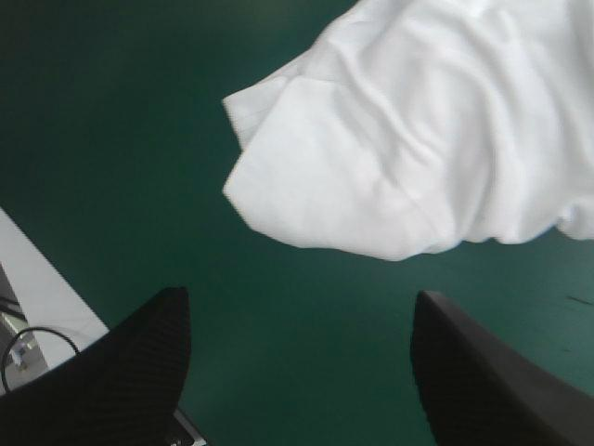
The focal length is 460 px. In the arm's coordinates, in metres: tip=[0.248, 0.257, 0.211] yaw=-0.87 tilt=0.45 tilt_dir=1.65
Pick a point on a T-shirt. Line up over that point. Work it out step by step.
T-shirt: at (408, 158)
Going straight down, the gripper lands at: (383, 245)
Offset right in the image: about 0.011 m
Offset up in the image: about 0.043 m
Image right, in the arm's axes = (cos(yaw), sin(yaw)) = (cos(-0.87), sin(-0.87)) = (0.645, -0.764)
Image up, in the arm's axes = (-sin(yaw), cos(yaw)) = (0.764, 0.645)
Move = offset right * image right + offset up * image up = 0.011 * (0.645, -0.764) + 0.043 * (0.764, 0.645) = (0.040, 0.019) m
New position = tip + move = (0.248, 0.257) + (0.040, 0.019) = (0.288, 0.276) m
Length of the move = sqrt(0.040^2 + 0.019^2) = 0.044 m
Lined up before moving (within 0.02 m)? 0.044 >= 0.02, so no
